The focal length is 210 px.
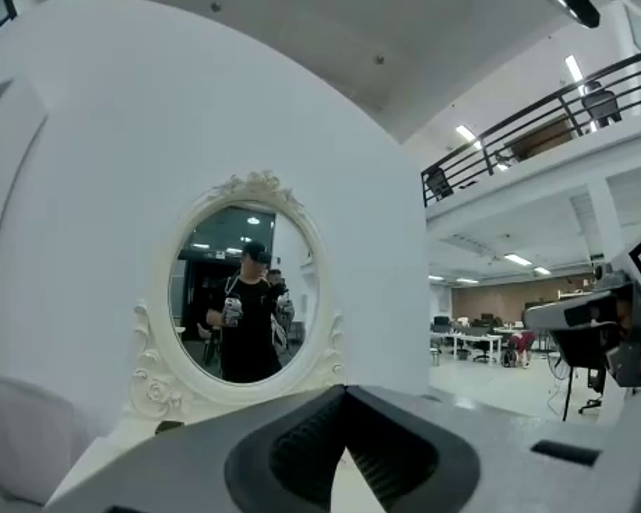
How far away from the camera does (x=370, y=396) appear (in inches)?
3.26

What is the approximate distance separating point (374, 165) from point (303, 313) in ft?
2.460

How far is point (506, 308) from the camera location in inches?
188.98

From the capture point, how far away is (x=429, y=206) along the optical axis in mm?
3226

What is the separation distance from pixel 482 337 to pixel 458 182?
408.0 cm

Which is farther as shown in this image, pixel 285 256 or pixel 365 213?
pixel 365 213

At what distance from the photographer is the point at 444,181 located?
3.261m

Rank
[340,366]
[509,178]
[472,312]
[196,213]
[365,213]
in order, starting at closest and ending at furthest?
[196,213] → [340,366] → [365,213] → [509,178] → [472,312]

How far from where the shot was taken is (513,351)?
11.927 ft

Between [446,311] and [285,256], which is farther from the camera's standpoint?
[446,311]

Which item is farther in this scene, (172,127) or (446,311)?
(446,311)

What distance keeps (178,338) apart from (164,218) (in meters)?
0.339

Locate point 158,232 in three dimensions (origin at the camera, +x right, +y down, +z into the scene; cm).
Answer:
(-45.6, -7.7, 52.7)

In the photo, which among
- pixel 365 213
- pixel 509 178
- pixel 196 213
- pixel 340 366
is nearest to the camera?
pixel 196 213

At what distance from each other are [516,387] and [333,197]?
4.311 meters

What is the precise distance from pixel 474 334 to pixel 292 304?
6109 millimetres

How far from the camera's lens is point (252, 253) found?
65.2cm

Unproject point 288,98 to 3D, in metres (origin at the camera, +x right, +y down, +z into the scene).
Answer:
(-0.152, -0.701, 0.838)

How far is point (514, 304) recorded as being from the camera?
4.690 m

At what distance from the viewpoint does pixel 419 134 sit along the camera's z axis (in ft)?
14.975

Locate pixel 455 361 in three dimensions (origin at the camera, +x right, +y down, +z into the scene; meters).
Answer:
(3.646, 2.775, 4.535)

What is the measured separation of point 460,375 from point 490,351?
1441 mm

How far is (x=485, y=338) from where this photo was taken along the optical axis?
419.1cm
